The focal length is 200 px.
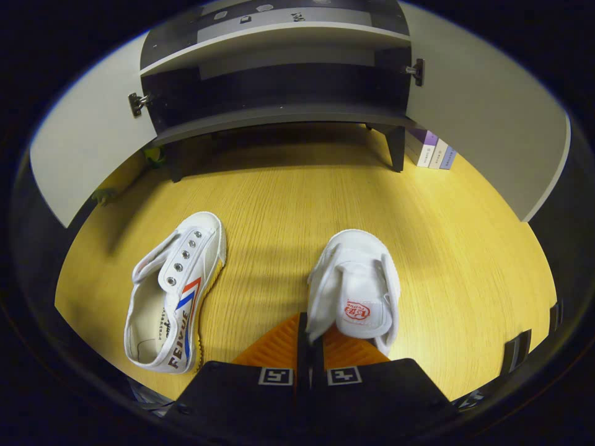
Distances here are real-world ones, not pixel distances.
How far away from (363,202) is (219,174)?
0.914 feet

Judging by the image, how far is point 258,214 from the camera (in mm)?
279

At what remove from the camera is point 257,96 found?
0.41m

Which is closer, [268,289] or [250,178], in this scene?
[268,289]

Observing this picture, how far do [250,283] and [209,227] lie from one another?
0.09 metres

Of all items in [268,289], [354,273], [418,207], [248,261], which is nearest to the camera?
[354,273]

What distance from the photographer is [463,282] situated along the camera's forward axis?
0.17 metres

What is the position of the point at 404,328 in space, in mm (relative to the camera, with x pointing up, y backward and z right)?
(-122, -152, 108)

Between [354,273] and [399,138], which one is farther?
[399,138]

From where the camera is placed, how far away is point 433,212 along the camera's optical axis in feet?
0.85

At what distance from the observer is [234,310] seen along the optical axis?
18.3cm

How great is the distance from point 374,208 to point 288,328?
223mm

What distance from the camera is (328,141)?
43.5 centimetres

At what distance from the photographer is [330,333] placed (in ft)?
0.35

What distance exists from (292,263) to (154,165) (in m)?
0.47

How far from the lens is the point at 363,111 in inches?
10.10

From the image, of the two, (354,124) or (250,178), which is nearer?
(250,178)

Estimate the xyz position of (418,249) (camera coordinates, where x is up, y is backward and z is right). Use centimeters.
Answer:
(-3.8, -21.7, 15.4)

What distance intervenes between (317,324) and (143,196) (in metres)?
0.46

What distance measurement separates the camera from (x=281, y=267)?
0.712ft

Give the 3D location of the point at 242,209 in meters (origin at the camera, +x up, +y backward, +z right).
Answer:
(0.024, -0.289, -0.083)

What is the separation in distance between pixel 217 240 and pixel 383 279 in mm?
177

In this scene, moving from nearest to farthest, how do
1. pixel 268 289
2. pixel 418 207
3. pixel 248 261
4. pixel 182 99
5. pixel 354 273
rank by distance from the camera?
pixel 354 273 → pixel 268 289 → pixel 248 261 → pixel 418 207 → pixel 182 99
